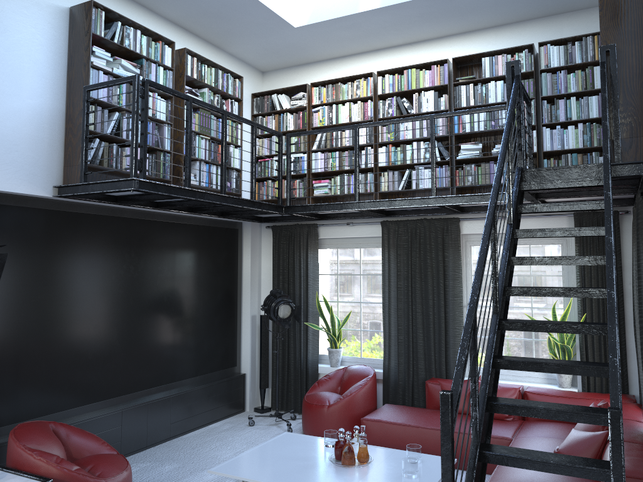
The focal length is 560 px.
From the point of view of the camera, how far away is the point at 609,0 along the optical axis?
3898mm

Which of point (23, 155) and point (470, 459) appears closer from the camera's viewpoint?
point (470, 459)

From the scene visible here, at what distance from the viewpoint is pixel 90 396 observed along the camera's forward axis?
513 cm

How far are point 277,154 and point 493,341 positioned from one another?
188 inches

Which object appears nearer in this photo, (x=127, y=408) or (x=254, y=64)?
(x=127, y=408)

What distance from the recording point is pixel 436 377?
243 inches

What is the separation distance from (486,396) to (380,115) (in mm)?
4444

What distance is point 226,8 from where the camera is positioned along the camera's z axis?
582cm

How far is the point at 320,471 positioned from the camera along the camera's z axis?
4347 mm

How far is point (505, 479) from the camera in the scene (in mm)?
3831

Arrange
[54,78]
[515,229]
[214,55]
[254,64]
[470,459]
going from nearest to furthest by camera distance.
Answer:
[470,459]
[515,229]
[54,78]
[214,55]
[254,64]

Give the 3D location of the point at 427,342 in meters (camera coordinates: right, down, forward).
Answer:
(1.20, 1.39, 6.25)

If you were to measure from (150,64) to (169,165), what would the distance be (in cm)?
100

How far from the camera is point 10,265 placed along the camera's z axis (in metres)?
4.51

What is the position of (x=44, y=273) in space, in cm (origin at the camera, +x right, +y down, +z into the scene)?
(-238, 47, 478)

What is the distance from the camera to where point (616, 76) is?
3.79 metres

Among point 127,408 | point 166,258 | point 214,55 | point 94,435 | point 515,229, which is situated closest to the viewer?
point 515,229

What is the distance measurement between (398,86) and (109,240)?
11.8ft

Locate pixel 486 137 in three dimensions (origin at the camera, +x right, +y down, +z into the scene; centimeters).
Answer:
(185, -91, 621)

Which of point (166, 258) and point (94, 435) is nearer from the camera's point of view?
point (94, 435)

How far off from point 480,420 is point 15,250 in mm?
3861

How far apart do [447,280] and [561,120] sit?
6.75 ft

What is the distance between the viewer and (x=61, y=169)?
15.9 ft
